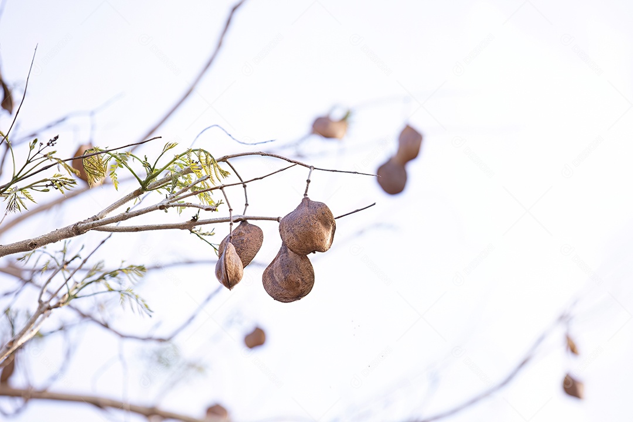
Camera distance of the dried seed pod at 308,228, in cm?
Relative to the camera, the dried seed pod at 308,228 sits at a depth of 75.4 centimetres.
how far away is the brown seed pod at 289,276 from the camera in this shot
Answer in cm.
The brown seed pod at 289,276 lies at roughly 77.3 centimetres from the camera.
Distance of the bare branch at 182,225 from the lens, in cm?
The bare branch at 182,225 is at a depth of 74.9 centimetres.
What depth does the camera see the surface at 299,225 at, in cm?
From the lens, the surface at 299,225 is about 75.6 centimetres away.
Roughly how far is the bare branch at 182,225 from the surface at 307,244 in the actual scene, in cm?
Between the bare branch at 182,225 and the surface at 307,244, the distance is 11.4 centimetres.
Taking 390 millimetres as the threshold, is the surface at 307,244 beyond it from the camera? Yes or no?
yes
